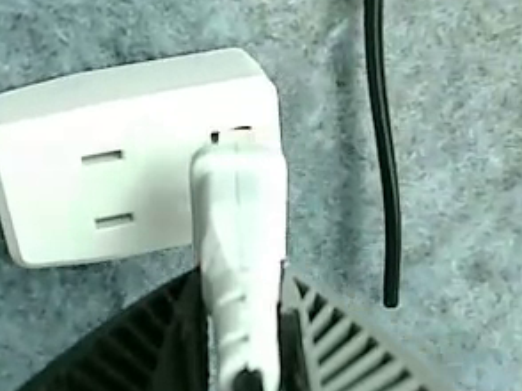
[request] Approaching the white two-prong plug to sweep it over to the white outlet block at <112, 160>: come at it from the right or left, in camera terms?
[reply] right
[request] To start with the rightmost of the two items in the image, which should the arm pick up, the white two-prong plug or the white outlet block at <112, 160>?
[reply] the white two-prong plug
